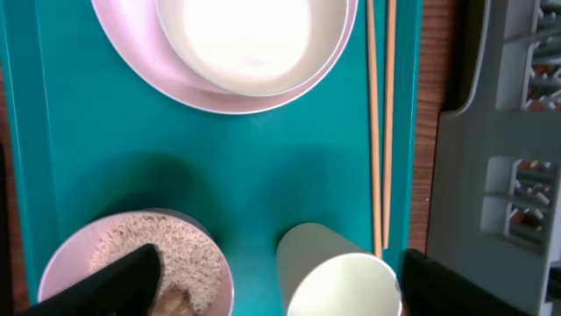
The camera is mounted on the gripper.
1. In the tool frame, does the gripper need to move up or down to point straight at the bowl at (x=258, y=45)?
Up
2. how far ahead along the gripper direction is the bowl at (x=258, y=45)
16 centimetres
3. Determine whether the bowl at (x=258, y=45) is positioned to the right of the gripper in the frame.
Nope
